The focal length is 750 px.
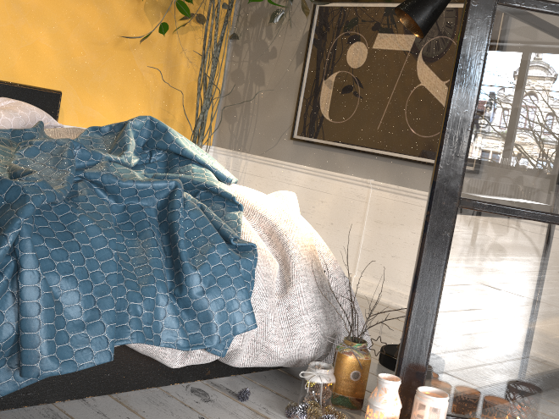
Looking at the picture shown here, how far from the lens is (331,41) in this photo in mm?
4144

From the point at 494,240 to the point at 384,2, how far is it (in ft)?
7.19

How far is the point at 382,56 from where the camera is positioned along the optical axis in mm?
3886

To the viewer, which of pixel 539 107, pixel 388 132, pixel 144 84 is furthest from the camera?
pixel 144 84

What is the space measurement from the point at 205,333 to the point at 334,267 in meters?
0.68

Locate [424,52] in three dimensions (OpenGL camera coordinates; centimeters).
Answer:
(73, 79, -370)

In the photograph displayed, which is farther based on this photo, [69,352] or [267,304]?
[267,304]

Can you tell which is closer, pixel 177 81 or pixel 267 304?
pixel 267 304

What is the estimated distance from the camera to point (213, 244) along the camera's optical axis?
6.76 ft

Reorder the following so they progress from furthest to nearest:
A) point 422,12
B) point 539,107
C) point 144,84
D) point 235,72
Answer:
point 235,72 > point 144,84 > point 422,12 > point 539,107

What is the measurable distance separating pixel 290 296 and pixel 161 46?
2614 millimetres

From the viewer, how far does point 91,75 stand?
4.17 m

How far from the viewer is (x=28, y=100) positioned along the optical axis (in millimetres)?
3850

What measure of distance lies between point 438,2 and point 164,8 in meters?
2.28

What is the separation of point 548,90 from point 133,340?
1.25 m

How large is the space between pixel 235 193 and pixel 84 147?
585 mm

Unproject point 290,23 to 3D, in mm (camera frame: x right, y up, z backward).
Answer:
(63, 1101, -4399)

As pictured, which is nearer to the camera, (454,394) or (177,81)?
(454,394)

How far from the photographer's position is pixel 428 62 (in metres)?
3.68

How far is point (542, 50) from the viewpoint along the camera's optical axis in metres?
1.97

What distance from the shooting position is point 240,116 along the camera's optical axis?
4691mm

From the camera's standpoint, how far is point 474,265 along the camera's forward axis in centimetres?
203

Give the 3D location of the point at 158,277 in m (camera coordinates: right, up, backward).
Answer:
(-0.31, -0.17, -1.93)
